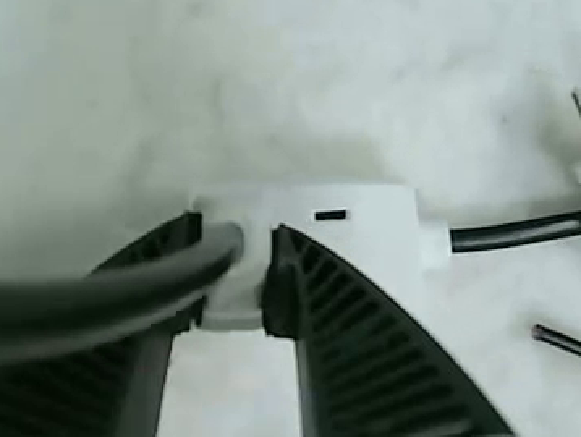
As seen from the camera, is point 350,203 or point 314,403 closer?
point 314,403

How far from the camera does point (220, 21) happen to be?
0.565 feet

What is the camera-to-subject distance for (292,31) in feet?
0.564

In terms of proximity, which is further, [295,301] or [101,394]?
[295,301]

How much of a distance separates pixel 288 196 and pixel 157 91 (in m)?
0.046

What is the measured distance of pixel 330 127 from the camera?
6.67 inches

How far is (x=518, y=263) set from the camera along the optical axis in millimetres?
168

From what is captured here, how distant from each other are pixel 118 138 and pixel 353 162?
5.5 centimetres

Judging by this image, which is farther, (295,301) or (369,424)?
(295,301)

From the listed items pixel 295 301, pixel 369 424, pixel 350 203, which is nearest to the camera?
pixel 369 424

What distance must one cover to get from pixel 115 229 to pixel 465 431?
10.0cm

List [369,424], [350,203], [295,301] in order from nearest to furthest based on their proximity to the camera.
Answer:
[369,424]
[295,301]
[350,203]

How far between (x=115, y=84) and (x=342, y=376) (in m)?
0.100

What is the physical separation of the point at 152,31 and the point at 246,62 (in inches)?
0.94

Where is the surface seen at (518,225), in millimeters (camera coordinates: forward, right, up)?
(167, 50, -1)

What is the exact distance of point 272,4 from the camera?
0.173m

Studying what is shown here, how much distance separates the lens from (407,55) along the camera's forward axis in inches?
6.77

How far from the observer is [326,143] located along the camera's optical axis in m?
0.169

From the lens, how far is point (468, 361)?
0.541 feet

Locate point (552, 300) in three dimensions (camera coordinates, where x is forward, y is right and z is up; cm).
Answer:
(16.7, 5.7, -1.7)

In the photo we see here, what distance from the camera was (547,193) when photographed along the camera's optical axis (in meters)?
0.170

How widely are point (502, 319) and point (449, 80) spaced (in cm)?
5.5

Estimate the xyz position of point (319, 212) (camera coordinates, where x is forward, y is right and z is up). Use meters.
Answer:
(0.147, 0.006, 0.001)
